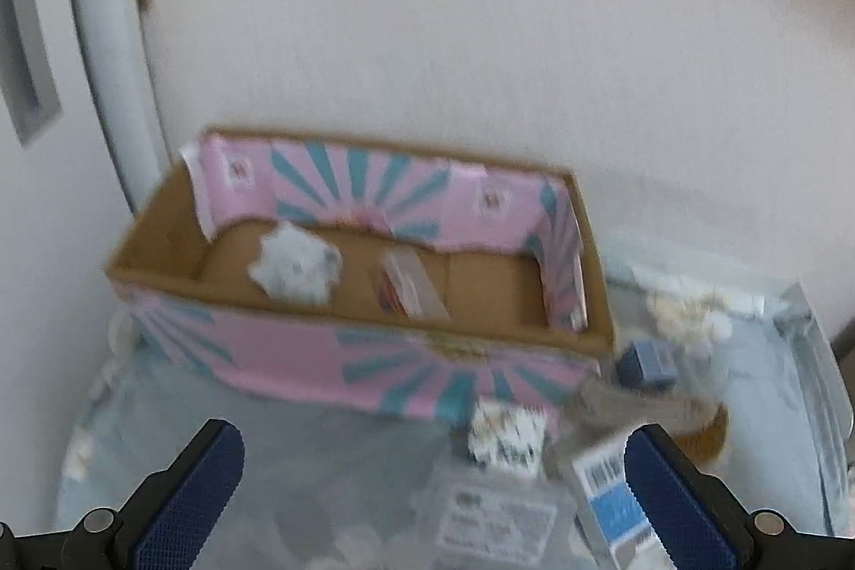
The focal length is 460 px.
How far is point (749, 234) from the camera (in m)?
0.39
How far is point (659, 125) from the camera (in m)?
0.32
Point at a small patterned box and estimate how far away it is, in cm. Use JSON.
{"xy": [505, 436], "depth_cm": 29.4}
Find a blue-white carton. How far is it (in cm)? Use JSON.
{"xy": [611, 501], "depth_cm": 28.0}
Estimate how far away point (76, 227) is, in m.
0.28
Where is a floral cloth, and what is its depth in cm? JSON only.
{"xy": [289, 471], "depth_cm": 29.0}
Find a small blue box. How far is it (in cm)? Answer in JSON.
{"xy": [644, 362], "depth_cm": 33.5}
